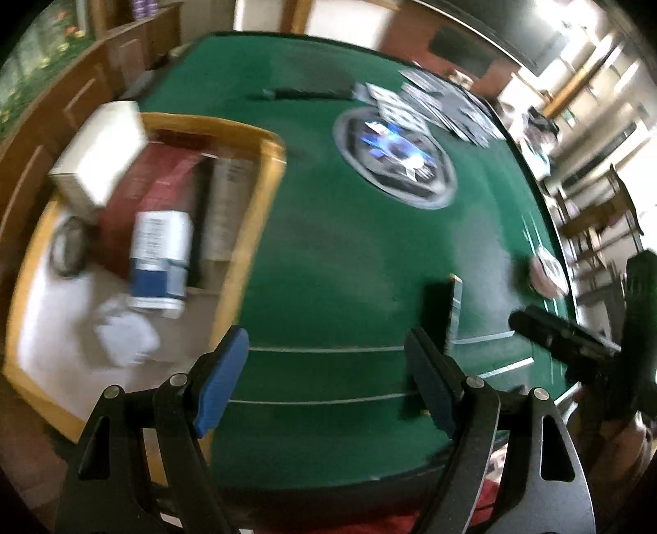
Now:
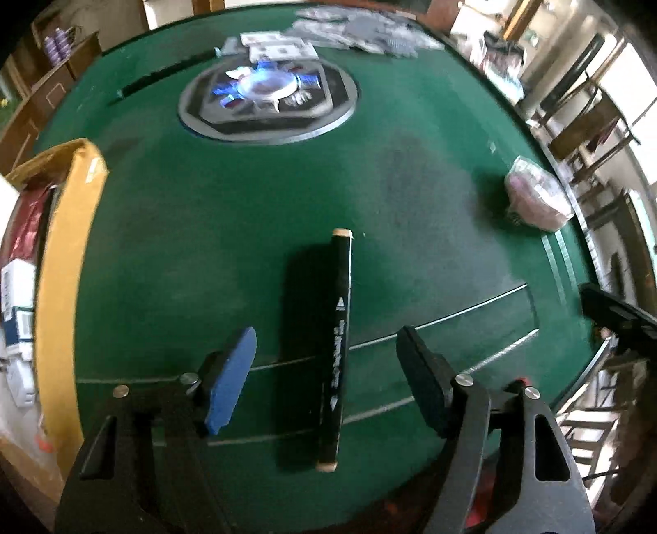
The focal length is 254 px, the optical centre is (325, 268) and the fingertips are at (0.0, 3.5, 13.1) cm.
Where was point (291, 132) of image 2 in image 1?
[420, 198]
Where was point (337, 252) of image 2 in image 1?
[451, 288]
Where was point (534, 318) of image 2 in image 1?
[532, 351]
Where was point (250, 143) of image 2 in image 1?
[396, 198]
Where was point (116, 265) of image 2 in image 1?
[293, 255]
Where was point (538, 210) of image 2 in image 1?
[545, 284]
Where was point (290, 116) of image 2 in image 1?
[422, 186]
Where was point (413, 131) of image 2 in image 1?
[484, 216]
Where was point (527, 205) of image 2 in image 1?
[539, 279]
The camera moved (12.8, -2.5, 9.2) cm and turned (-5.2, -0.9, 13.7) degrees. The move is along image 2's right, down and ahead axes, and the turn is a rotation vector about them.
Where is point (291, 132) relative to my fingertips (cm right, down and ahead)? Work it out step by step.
In image 1: (420, 198)
Lens distortion: too large to triangulate
Depth ~ 19.5 cm
Right of the camera ~ -2.9 cm
Down from the camera ~ -11.8 cm
From the fingertips = (right, down, depth) - fingertips = (-2.9, -11.8, 19.5) - (0.0, 3.5, 13.1) = (-2.9, -15.3, 6.4) cm
Is that point where the fingertips would close? no
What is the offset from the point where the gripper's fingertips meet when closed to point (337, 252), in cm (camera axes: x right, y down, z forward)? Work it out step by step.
In image 1: (451, 288)
Lens distortion: too large to triangulate
Depth ~ 15.0 cm
Right of the camera = (x - centre x) * depth / focal length = (337 - 325) * 15.0 / 254 = 0.7 cm
Down from the camera = (y - centre y) * depth / focal length = (252 - 268) * 15.0 / 254 = -0.9 cm
From the fingertips = (right, down, depth) - fingertips = (0.7, -0.9, 15.0) - (0.0, 3.5, 13.1) = (0.7, -4.4, 1.9) cm
Is that point where the fingertips would close? no
